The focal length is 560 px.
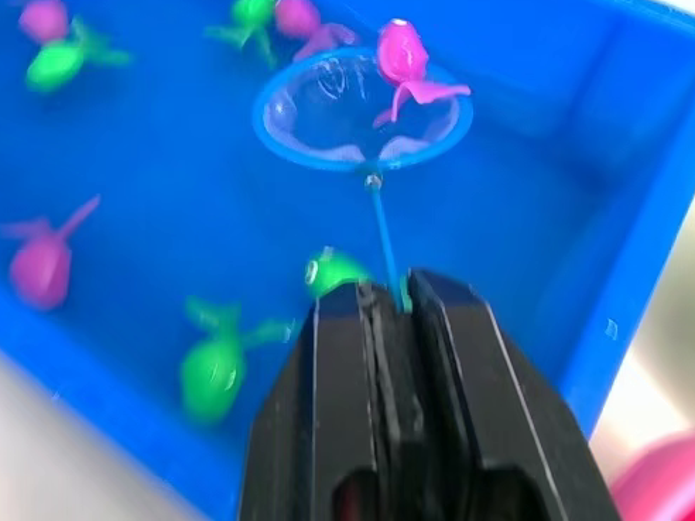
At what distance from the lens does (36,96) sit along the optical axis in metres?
0.233

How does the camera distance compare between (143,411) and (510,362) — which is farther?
(143,411)

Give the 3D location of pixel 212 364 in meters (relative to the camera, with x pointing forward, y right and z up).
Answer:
(0.167, -0.041, -0.032)

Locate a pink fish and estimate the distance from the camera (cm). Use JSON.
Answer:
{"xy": [399, 54], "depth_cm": 18.8}

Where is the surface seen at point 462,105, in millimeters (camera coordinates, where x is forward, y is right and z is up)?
(187, 39, 53)

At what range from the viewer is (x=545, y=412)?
6.1 centimetres

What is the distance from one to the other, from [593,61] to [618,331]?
0.373 ft

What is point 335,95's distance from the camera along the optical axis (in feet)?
0.651

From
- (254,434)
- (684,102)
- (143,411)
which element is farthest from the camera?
(684,102)

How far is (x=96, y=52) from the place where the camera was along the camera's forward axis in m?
0.241

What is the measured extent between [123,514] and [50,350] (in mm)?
82

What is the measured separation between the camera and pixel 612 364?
0.119 m

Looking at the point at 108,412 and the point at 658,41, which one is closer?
the point at 108,412

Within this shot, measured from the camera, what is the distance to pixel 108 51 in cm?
24.2

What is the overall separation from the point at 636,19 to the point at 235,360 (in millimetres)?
169

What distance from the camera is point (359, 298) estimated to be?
7.6 cm

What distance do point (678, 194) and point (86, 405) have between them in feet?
0.508

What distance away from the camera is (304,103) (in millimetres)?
198
